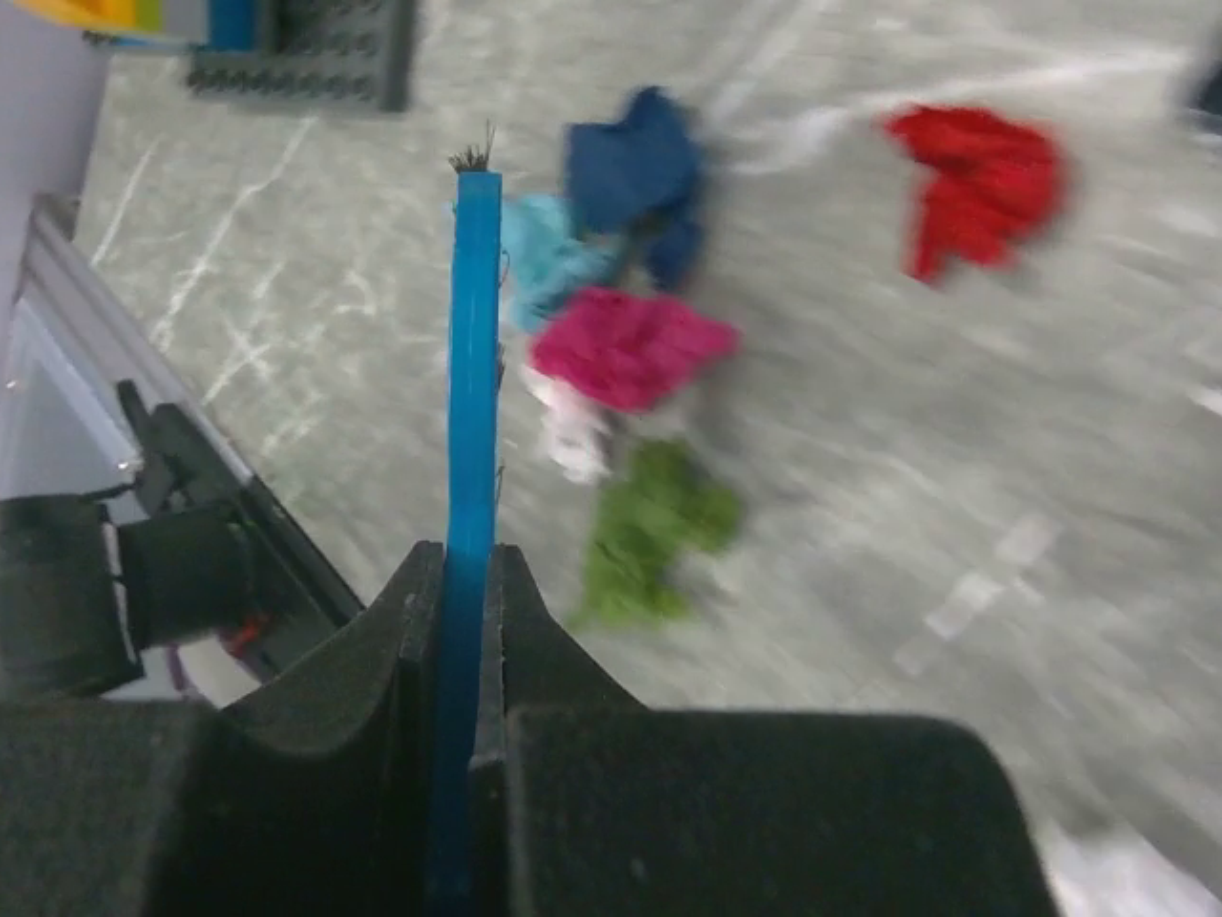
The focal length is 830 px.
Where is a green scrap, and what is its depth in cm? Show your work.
Pixel: (669, 514)
Edge pixels: (642, 622), (685, 444)
Apparent size = sqrt((685 - 642)**2 + (622 - 444)**2) = 183 px
Real size ~ 6.3 cm
Distance from the camera = focal length * real size / apparent size = 830 * 6.3 / 183 = 28.6 cm
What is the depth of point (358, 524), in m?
0.384
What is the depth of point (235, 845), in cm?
3.7
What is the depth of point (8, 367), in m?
0.600
